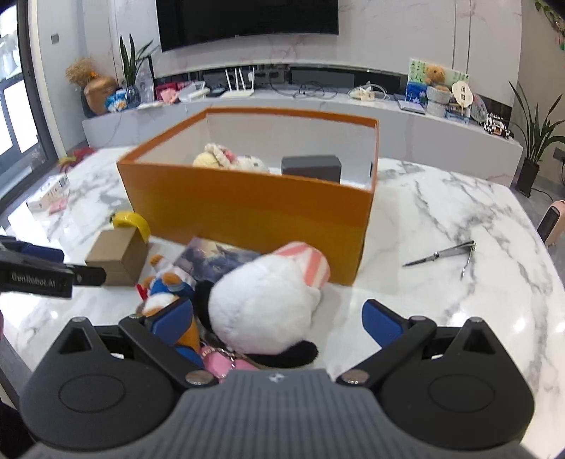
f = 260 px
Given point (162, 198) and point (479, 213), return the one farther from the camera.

It's point (479, 213).

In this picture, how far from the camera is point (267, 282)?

Estimated at 19.8 cm.

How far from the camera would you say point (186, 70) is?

Estimated at 156.8 cm.

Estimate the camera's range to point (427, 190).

That's 41.0 cm.

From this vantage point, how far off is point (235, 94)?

Roughly 143.9 cm.

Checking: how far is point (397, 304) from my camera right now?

It's about 25.0 cm away.

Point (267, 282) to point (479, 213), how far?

Approximately 39.7 cm.

